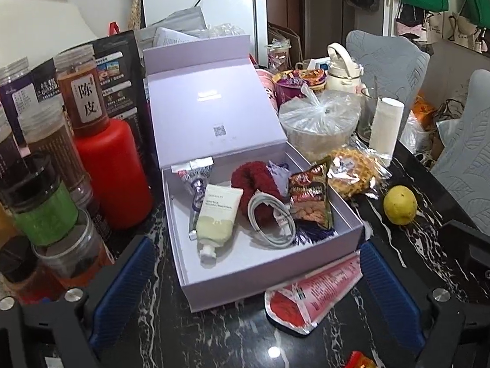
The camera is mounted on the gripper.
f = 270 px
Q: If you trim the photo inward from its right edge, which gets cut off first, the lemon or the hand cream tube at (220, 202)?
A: the lemon
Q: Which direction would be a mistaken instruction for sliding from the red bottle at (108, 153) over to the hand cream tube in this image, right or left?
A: left
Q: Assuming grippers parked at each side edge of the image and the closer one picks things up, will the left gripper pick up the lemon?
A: no
